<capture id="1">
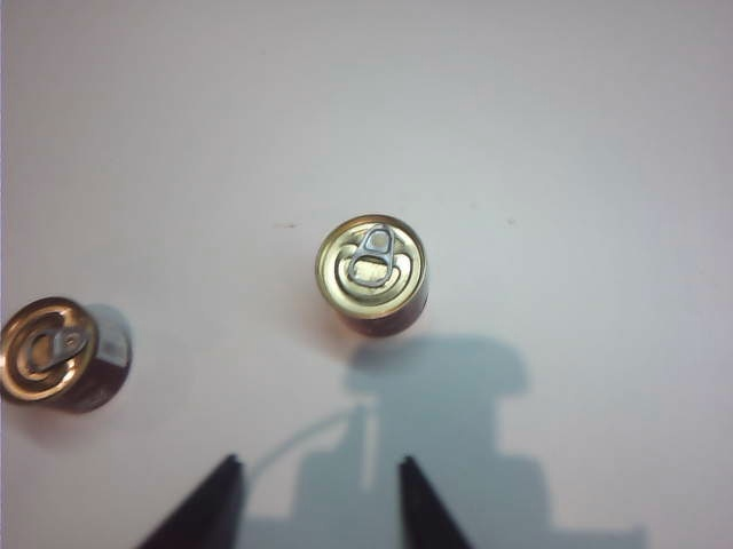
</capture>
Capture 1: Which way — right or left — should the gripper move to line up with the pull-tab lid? left
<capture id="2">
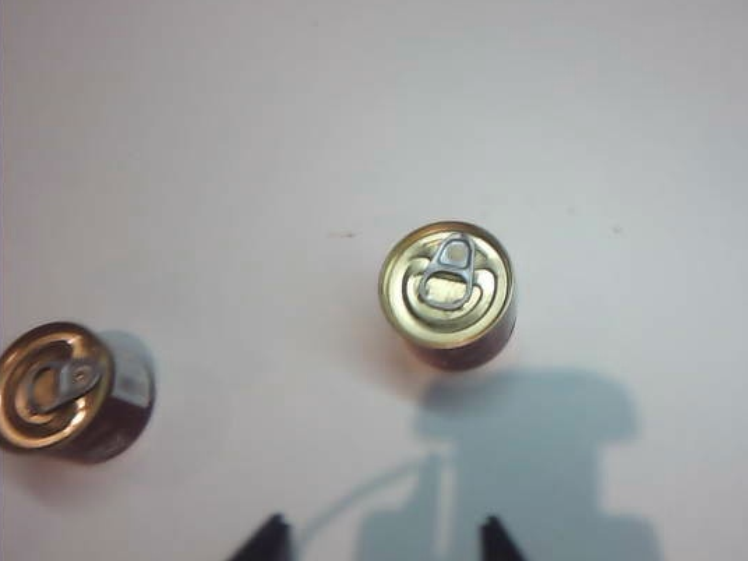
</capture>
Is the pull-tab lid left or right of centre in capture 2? left
